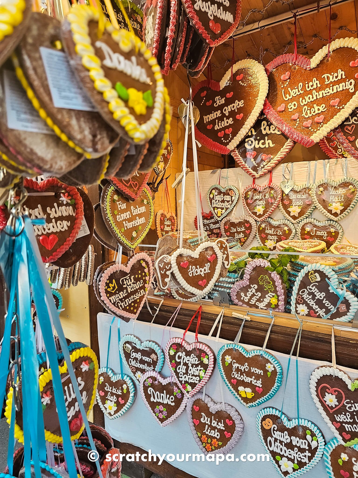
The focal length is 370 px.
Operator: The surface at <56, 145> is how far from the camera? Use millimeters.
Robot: ~382 mm.
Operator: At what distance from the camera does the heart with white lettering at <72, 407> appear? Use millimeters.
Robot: ~641 mm.
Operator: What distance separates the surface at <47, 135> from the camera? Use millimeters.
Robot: ~377 mm.
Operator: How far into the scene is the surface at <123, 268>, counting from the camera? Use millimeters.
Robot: ~880 mm.
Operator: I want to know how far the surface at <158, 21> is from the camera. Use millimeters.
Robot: ~643 mm.
